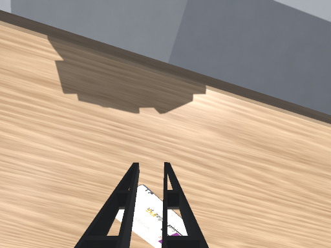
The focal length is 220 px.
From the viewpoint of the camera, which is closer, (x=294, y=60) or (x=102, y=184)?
(x=102, y=184)

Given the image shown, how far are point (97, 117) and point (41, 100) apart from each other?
42mm

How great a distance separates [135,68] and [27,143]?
0.371 feet

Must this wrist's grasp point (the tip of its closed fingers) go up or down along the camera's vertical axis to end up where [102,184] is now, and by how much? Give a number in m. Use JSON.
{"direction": "down", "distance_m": 0.032}

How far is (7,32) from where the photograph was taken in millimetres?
141

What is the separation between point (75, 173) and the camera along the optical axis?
7.87 inches

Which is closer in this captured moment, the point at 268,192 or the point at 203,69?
the point at 268,192

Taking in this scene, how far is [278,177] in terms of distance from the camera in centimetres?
19.5

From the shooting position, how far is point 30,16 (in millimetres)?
708

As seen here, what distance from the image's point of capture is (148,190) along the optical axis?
0.676ft

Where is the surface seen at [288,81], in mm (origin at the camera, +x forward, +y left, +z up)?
(789, -438, 151)

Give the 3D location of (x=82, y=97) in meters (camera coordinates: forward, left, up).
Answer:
(0.162, 0.061, 0.019)

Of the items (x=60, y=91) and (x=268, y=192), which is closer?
(x=60, y=91)

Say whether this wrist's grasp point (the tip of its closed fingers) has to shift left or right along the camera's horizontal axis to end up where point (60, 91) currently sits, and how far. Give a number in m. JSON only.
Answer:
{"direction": "left", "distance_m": 0.068}

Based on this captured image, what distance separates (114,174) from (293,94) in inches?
32.09

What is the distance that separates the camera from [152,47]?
2.443 feet

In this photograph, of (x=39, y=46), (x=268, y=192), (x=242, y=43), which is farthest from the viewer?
(x=242, y=43)

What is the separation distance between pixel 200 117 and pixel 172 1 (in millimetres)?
628

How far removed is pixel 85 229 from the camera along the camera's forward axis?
0.786ft

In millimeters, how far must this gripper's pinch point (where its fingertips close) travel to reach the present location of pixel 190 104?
59

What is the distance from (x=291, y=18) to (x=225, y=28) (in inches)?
7.87

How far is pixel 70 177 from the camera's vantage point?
0.663ft

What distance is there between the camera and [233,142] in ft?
0.584

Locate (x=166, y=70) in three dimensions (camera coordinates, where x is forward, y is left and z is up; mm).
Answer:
(158, -1, 38)

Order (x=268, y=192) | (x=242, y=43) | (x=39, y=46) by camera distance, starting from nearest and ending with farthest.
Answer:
1. (x=39, y=46)
2. (x=268, y=192)
3. (x=242, y=43)

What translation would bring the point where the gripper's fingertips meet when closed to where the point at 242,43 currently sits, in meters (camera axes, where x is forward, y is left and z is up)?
(0.603, -0.260, 0.291)

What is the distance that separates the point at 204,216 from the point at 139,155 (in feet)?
0.317
